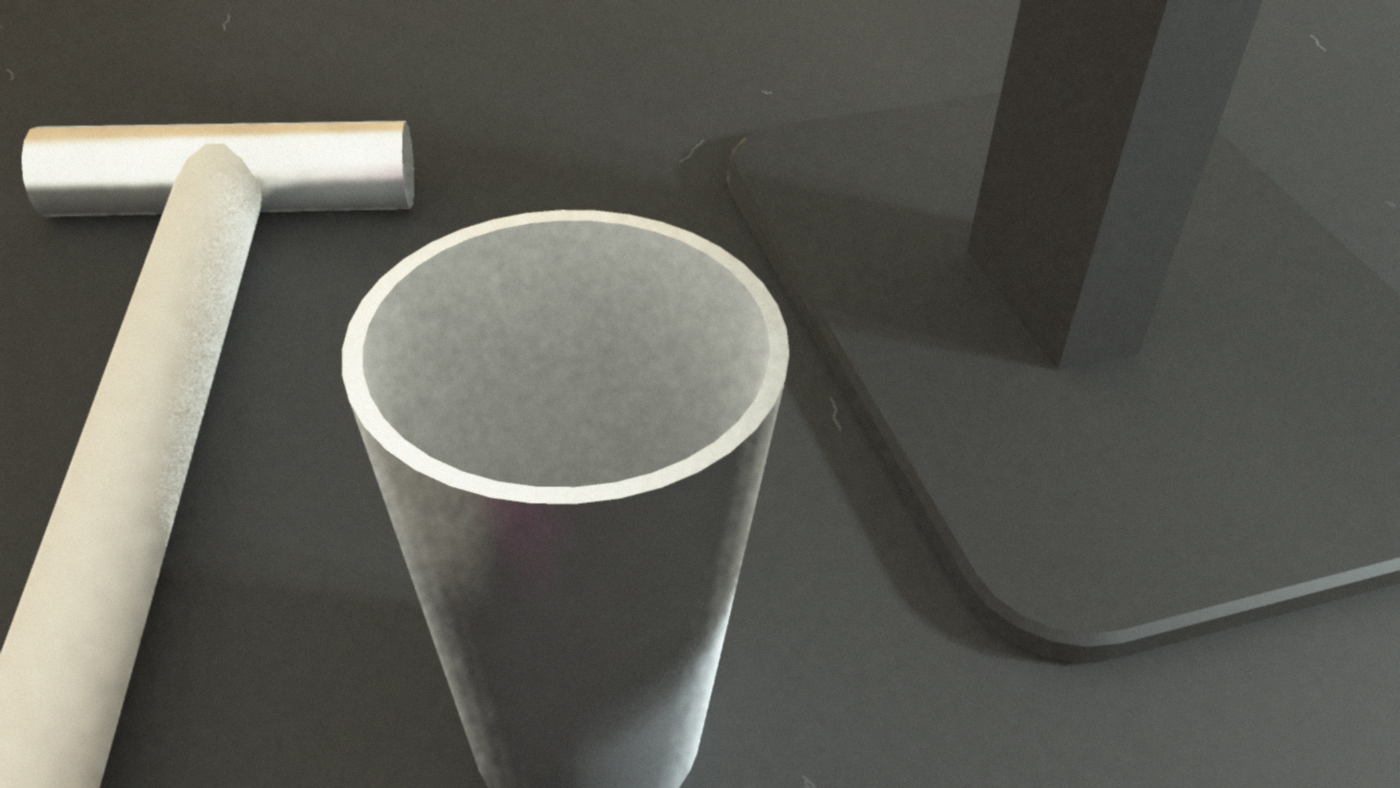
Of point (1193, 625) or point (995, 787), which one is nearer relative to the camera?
point (995, 787)

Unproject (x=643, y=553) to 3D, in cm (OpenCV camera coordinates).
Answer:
(-0.8, 2.3, 19.1)

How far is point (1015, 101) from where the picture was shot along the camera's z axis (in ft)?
1.135

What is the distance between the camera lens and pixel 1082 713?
28.4cm

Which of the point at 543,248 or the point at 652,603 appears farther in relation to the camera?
the point at 543,248

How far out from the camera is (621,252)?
0.229 meters

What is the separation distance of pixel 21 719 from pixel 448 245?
0.124 meters

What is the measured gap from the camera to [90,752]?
250 mm

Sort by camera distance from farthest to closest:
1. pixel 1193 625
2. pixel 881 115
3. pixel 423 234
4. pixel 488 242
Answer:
pixel 881 115 → pixel 423 234 → pixel 1193 625 → pixel 488 242

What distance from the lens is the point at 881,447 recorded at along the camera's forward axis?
13.21 inches

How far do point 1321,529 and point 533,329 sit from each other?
0.199 m

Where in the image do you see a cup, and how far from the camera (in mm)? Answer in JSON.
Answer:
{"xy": [571, 398], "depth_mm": 249}

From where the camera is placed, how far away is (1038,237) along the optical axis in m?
0.347

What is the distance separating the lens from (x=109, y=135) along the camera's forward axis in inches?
15.33

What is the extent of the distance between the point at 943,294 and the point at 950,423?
2.09 inches

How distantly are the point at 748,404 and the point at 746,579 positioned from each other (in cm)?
9.9

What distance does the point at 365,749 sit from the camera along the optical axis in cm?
27.2

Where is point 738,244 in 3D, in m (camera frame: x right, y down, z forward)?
(0.012, -0.046, 0.404)
